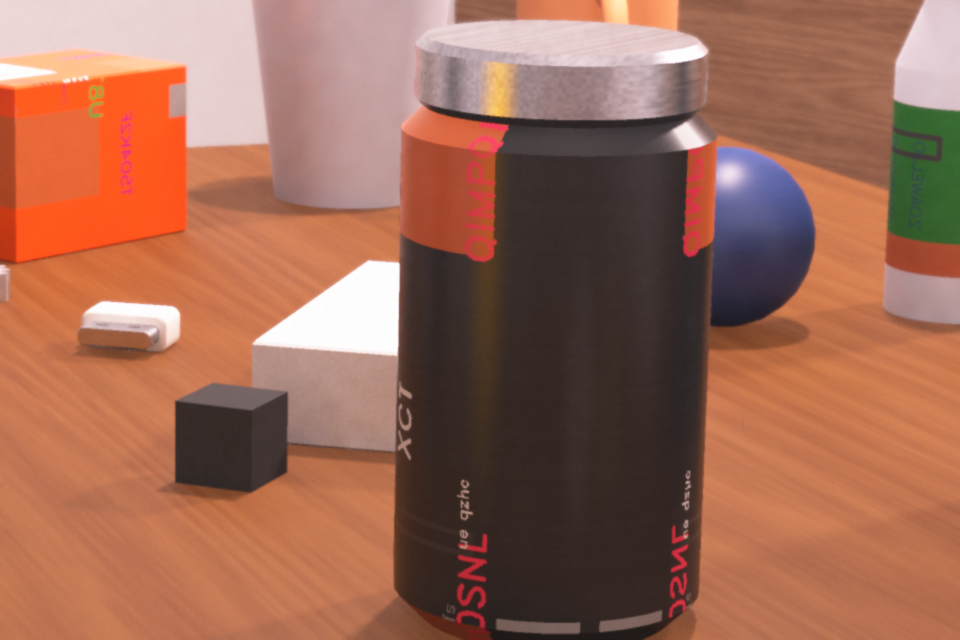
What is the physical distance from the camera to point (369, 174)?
1.138 metres

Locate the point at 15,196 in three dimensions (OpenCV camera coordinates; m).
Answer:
(-0.157, -0.042, 1.021)

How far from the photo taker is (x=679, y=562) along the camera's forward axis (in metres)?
0.648

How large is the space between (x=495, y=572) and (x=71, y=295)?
0.375 m

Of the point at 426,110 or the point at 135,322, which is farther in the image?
the point at 135,322

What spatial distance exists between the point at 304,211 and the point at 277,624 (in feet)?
1.605

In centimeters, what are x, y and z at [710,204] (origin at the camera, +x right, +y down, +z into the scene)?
(4.9, -2.4, 64.0)

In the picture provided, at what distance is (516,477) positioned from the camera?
63.0cm

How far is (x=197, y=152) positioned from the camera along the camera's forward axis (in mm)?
1258

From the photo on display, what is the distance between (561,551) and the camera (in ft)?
2.075

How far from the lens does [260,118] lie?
5282 mm

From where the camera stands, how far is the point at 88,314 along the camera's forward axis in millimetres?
906

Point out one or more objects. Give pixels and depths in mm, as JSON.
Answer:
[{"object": "cube", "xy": [231, 437], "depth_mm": 757}, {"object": "jar", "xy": [553, 330], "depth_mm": 622}]

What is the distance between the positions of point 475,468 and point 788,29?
4457 millimetres

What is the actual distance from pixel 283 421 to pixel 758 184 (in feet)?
0.722

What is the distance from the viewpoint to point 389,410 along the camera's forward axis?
0.795 metres

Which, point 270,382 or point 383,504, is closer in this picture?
point 383,504

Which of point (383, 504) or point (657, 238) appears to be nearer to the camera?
point (657, 238)
